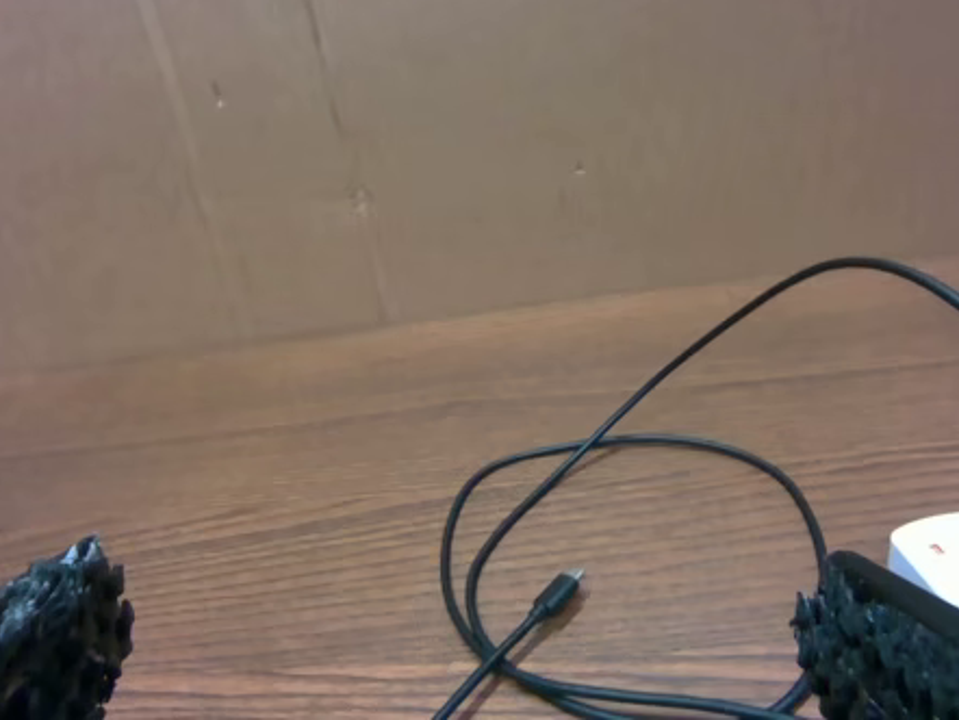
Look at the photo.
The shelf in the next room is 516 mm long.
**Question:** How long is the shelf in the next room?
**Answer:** 516 mm

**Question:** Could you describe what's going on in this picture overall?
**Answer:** A black cable lies loosely looped on a brown wood-grain surface, in front of a plain brownish upright panel with a few marks on it. Dark, rough-textured gripper fingers show at the lower left and lower right corners. Part of a white object also peeks in at the right edge.

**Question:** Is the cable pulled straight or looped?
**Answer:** Loosely looped

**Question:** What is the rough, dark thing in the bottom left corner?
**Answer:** It looks like one of the gripper's fingers, with a bumpy black surface.

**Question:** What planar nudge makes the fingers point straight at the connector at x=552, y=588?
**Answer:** 0.034 metres to the right, 0.171 metres down

